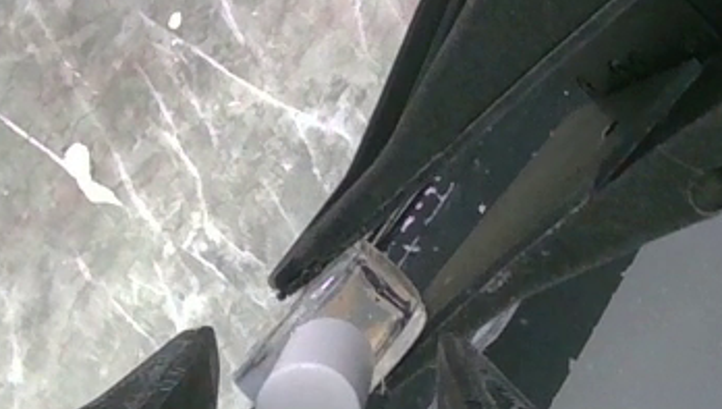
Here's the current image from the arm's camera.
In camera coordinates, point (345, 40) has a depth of 45 cm.
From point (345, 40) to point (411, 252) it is 11 cm.
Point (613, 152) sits 15 cm from the camera.
